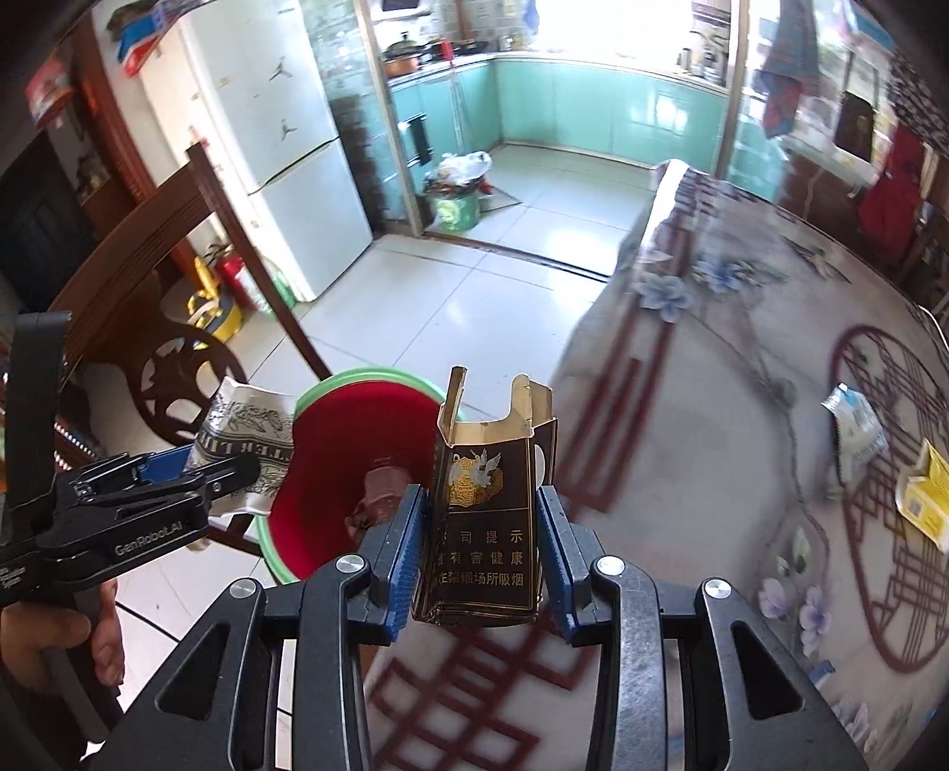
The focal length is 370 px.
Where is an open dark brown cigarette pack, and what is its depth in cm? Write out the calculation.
Position in the image: (490, 516)
Edge pixels: (429, 493), (535, 506)
Size in pixels = sqrt((535 - 429)^2 + (506 - 493)^2) = 107 px
Physical size ≈ 3.3 cm
Distance = focal length * physical size / size in pixels = 370 * 3.3 / 107 = 11.4 cm
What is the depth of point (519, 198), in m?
1.770
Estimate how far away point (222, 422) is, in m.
0.168
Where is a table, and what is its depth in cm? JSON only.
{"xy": [742, 368], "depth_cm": 24.8}
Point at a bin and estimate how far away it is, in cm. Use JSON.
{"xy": [350, 439], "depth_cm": 43.3}
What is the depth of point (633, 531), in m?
0.199
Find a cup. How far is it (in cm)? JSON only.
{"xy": [250, 439], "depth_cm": 17.8}
